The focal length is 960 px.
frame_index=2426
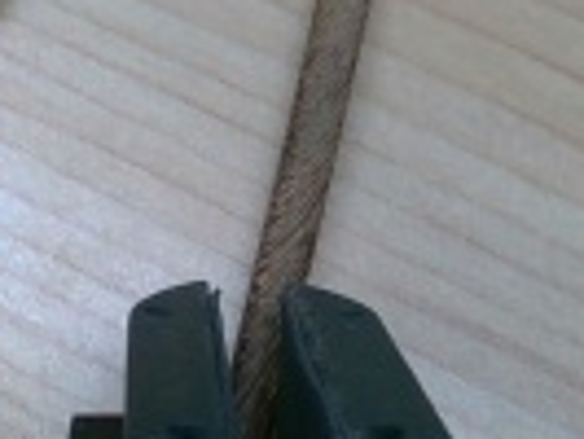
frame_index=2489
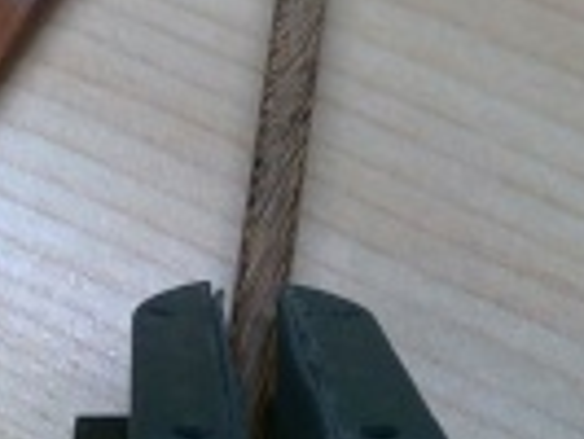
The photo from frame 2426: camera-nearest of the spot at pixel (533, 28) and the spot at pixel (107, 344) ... the spot at pixel (107, 344)
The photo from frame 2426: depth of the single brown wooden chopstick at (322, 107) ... 5.0 inches
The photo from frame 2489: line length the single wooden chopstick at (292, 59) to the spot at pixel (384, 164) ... 0.7 inches
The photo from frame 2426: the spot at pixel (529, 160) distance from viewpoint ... 5.2 inches
